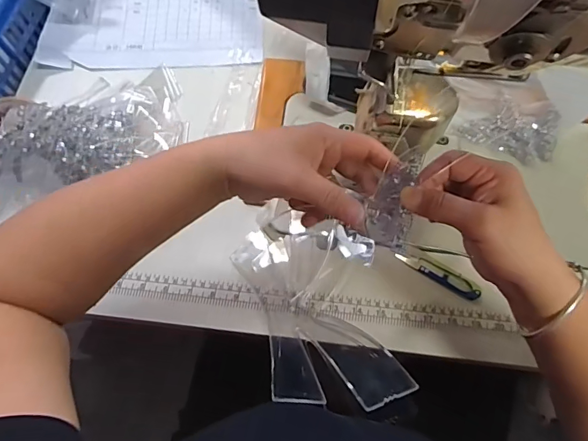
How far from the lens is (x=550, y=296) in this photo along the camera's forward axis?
278mm

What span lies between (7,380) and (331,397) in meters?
0.277

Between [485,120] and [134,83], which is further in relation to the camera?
[134,83]

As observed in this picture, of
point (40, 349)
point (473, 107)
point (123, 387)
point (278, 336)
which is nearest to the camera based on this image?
point (40, 349)

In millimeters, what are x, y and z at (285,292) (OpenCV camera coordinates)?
(-8, 78, 467)

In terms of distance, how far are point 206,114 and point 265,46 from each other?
130 mm

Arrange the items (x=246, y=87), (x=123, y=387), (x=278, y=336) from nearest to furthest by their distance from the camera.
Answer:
(x=278, y=336) → (x=246, y=87) → (x=123, y=387)

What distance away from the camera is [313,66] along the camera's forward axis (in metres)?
0.477

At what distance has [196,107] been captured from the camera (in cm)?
55.9

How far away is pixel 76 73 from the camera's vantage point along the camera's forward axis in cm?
58.2

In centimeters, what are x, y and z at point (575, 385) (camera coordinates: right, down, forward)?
(19.9, 11.6, 29.1)

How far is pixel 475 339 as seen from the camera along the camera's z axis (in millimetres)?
439

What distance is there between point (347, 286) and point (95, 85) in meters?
0.405

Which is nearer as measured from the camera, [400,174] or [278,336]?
[400,174]

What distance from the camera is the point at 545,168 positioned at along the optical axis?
1.588ft

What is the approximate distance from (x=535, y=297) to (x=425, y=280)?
7.31 inches

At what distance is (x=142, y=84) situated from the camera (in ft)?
1.868

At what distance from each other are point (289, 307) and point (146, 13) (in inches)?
18.20

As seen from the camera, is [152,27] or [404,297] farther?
[152,27]

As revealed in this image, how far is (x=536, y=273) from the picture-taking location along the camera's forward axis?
0.276 meters

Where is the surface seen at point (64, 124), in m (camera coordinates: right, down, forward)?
(-0.235, -0.098, 0.460)

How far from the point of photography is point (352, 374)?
44.2 cm

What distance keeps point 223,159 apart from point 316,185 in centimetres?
6.8
